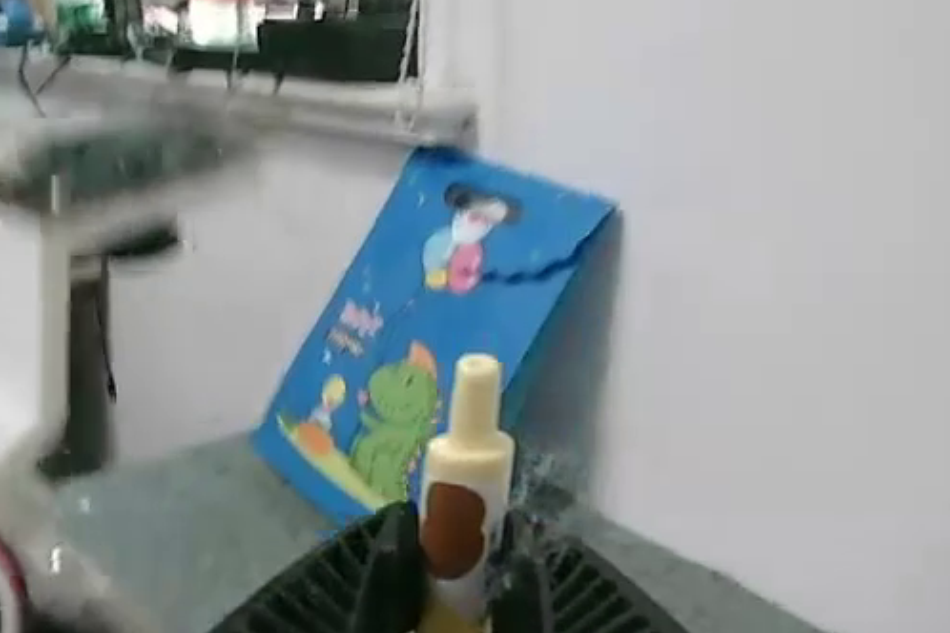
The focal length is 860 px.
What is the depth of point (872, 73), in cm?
42.7
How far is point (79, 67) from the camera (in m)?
1.083
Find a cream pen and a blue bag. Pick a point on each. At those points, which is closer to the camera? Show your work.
Cream pen: at (466, 429), depth ≈ 11.7 cm
Blue bag: at (441, 344), depth ≈ 53.7 cm
Comparison: 11.7 < 53.7
Closer to the camera: cream pen
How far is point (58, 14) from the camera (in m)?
1.348
